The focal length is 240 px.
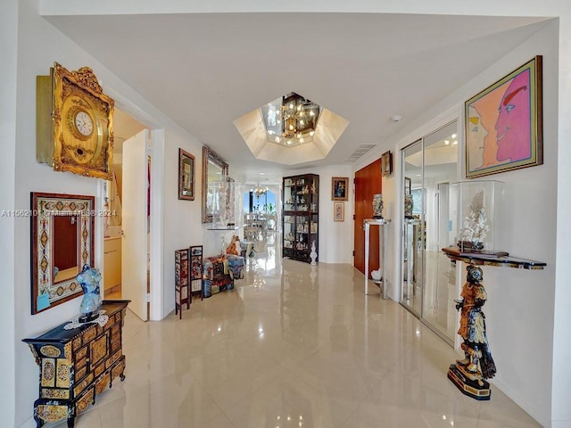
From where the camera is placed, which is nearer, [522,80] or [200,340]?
[522,80]

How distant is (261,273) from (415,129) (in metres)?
4.05

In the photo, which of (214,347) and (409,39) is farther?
(214,347)

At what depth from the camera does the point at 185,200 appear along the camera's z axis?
371 cm

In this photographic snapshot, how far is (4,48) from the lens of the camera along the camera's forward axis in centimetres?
140

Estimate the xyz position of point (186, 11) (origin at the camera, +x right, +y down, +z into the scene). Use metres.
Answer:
(-0.60, -1.22, 1.45)

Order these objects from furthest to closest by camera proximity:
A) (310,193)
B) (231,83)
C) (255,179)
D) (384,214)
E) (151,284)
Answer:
(255,179), (310,193), (384,214), (151,284), (231,83)

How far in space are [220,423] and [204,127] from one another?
3.37 m

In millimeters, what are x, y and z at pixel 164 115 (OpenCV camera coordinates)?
(-1540, -1256, 3080)

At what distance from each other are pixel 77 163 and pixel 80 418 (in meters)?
1.71

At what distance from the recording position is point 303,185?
272 inches

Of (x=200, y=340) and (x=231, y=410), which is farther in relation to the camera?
(x=200, y=340)

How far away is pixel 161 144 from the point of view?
121 inches

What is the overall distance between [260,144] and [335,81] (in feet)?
10.9

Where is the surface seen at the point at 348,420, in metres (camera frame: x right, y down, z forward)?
(0.41, 1.35, 1.59)

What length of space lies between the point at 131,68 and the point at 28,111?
0.87 m

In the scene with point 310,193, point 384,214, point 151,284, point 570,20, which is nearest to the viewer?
point 570,20

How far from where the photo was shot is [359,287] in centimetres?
445

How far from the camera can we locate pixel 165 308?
3199 mm

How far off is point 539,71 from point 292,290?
387 centimetres

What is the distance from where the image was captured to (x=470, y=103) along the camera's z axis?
7.18 ft

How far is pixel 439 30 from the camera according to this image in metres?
1.58

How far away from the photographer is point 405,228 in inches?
145
